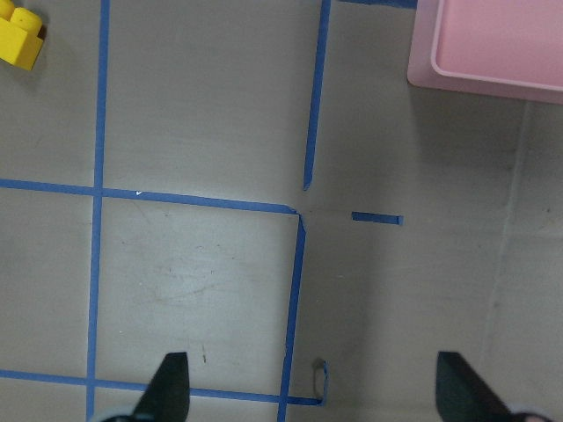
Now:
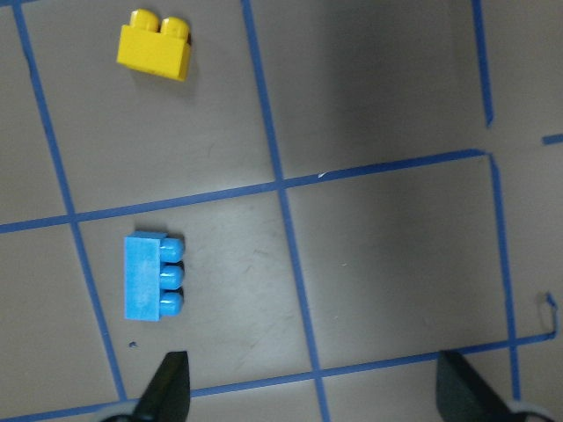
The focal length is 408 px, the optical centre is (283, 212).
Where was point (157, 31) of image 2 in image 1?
[7, 17]
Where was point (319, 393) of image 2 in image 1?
[89, 401]
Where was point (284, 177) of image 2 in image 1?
[103, 185]
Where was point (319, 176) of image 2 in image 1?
[137, 193]
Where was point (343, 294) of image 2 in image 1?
[134, 311]
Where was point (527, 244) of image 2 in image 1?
[316, 310]
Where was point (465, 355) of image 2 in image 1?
[237, 400]
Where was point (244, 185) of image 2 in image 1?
[63, 183]
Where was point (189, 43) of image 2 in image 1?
[41, 37]
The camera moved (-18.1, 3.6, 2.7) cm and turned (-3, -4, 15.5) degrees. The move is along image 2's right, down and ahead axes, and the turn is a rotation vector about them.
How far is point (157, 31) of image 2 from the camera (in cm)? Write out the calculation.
Match in image 1: (7, 17)
Lens distortion: small
Without the rotation = (7, 17) rotated by (3, 4, -15.5) degrees = (-2, 76)
Disparity in x = -2 - 157 = -159 px
Pixels from centre = -2 - 283 = -285 px
Depth = (focal length * move right - pixels from centre * move ahead) / disparity = (408 * (-18.1) - (-285) * 2.7) / (-159) = (-7384.8 - (-769.5)) / (-159) = -6615.3 / (-159) = 41.6 cm
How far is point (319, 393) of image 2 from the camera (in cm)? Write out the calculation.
Match in image 1: (89, 401)
Lens distortion: small
Without the rotation = (89, 401) rotated by (3, 4, -15.5) degrees = (178, 410)
Disparity in x = 178 - 319 = -141 px
Pixels from centre = 178 - 283 = -105 px
Depth = (focal length * move right - pixels from centre * move ahead) / disparity = (408 * (-18.1) - (-105) * 2.7) / (-141) = (-7384.8 - (-283.5)) / (-141) = -7101.3 / (-141) = 50.4 cm
